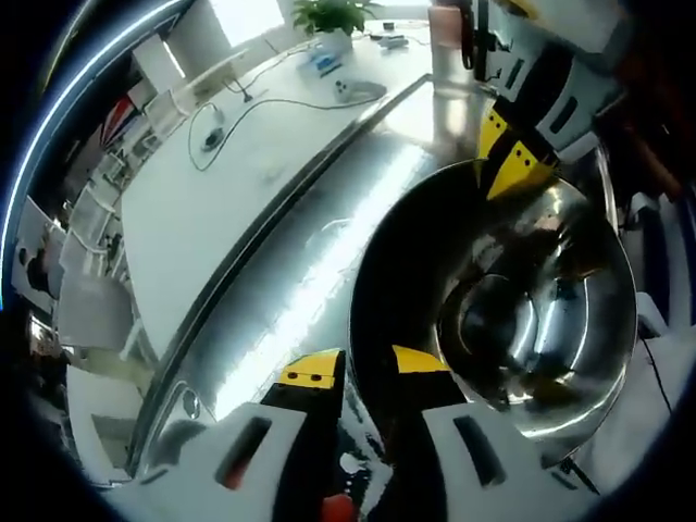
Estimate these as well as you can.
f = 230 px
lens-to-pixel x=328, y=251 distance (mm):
229
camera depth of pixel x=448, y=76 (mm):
285
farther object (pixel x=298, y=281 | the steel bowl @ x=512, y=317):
pixel x=298, y=281
